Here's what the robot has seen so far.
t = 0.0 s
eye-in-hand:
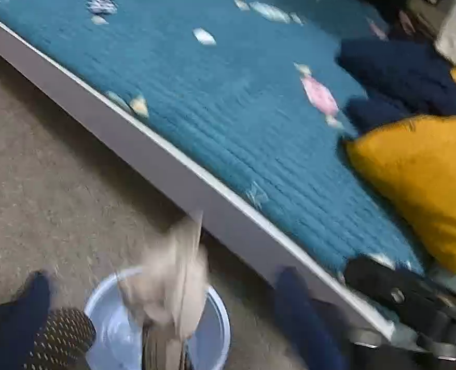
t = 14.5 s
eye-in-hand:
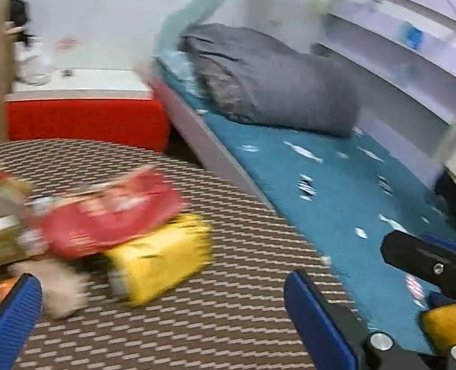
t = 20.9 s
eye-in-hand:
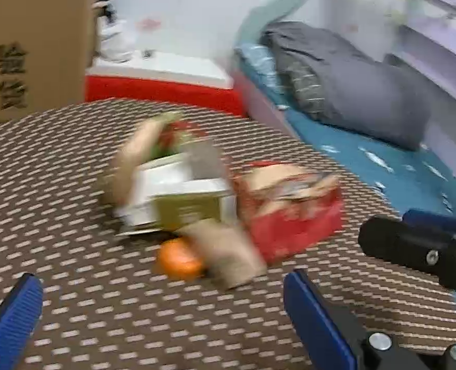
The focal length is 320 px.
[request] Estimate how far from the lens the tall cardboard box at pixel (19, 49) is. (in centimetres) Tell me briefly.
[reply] About 70.0 cm.
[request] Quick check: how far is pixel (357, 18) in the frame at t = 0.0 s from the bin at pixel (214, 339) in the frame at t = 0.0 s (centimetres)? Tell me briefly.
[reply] About 99.9 cm, straight-line.
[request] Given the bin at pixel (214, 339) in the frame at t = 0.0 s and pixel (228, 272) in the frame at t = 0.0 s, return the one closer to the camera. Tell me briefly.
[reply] The bin at pixel (214, 339) in the frame at t = 0.0 s.
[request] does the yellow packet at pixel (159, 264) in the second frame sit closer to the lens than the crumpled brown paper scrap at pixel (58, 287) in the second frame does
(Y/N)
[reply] N.
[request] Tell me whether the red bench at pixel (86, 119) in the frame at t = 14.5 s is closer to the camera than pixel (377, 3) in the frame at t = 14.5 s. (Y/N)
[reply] Y.
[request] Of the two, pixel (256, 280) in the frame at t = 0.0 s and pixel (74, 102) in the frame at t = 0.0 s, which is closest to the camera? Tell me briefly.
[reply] Pixel (74, 102) in the frame at t = 0.0 s is the nearer one.
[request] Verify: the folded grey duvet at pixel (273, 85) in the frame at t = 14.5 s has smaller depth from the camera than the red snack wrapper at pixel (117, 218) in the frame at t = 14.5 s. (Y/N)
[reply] N.
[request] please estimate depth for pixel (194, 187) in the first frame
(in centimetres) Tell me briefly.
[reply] I'd estimate 49.7 cm.
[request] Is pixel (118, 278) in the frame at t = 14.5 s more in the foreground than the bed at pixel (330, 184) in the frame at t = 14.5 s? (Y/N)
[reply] Y.
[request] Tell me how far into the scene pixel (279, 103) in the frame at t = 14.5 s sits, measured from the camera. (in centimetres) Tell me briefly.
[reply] Roughly 134.3 cm.
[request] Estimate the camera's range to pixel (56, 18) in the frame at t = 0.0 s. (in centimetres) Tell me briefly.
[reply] It's roughly 53.4 cm from the lens.
